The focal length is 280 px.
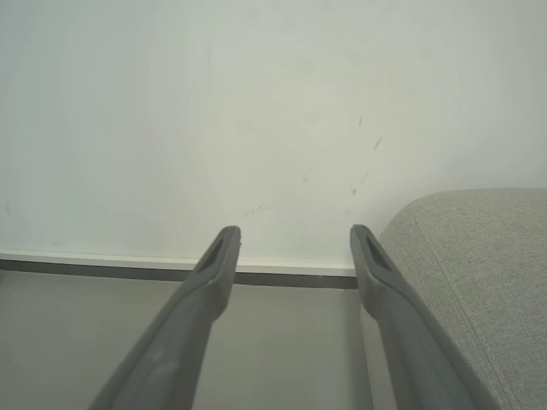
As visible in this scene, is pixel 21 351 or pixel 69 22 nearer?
pixel 69 22

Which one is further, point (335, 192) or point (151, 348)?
point (335, 192)

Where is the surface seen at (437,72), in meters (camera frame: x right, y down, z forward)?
(0.237, -0.194, 0.382)

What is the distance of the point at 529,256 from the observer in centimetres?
19.9

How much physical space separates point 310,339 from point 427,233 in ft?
1.134

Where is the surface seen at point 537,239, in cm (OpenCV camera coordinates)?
(23.5, 2.9, 21.2)

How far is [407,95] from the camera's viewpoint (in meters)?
0.405

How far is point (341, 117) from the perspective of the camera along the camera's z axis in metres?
0.438

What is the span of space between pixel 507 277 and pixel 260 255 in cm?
46.5

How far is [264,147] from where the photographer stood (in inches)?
19.06

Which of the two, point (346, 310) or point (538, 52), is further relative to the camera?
point (346, 310)

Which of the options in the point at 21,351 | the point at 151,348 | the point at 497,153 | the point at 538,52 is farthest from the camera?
the point at 21,351

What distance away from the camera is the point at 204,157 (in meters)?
0.513

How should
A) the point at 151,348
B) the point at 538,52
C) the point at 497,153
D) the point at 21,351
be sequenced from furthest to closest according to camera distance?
the point at 21,351, the point at 497,153, the point at 538,52, the point at 151,348

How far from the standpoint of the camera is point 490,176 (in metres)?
0.433

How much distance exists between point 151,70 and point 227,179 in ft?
0.671

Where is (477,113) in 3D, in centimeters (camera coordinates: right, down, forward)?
(31.4, -14.3, 39.5)

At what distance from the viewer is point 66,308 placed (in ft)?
2.079

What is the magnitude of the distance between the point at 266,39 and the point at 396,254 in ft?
1.138

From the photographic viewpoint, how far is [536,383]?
132 millimetres

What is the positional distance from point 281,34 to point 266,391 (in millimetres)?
559

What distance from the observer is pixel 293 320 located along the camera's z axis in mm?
554

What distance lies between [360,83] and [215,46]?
222mm
